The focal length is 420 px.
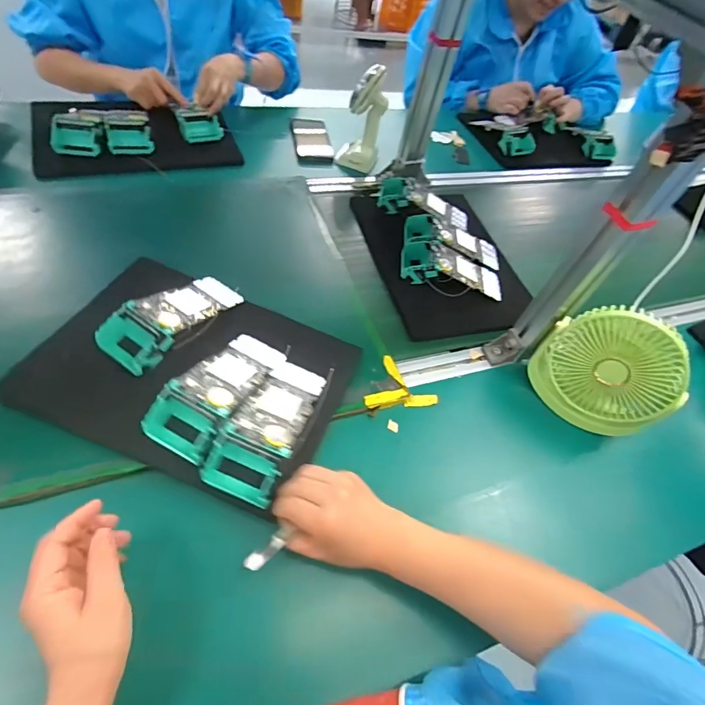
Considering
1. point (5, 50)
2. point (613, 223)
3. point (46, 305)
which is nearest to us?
point (613, 223)

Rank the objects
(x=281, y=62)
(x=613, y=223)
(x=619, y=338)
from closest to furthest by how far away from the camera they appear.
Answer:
(x=613, y=223) < (x=619, y=338) < (x=281, y=62)

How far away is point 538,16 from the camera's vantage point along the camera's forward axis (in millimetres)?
1130

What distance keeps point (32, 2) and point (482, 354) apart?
1.116 metres

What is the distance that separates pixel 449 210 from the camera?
81.5 cm

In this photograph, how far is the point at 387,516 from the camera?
16.25 inches

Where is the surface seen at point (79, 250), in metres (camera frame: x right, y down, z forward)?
(-0.453, -0.169, 0.698)

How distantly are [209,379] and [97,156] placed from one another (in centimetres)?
54.8

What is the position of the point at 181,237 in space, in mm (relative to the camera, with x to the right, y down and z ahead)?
(-346, -232, 850)

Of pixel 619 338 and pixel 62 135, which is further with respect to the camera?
pixel 62 135

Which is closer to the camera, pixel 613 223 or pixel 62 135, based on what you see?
pixel 613 223

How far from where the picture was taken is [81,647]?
0.299 meters

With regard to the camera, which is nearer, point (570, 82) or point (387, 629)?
point (387, 629)

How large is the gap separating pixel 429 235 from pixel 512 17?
0.901 m

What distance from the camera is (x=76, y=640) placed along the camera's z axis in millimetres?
297

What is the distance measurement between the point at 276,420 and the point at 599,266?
1.350ft

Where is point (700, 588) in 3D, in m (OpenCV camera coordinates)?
(1.000, 0.678, 1.210)

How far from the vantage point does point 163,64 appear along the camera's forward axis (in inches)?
37.84

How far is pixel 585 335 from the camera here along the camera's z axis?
1.753ft

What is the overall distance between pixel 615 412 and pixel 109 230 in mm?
849

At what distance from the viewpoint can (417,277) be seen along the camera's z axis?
0.685 meters

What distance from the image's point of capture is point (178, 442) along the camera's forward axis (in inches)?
17.00

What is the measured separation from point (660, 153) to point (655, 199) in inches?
1.88
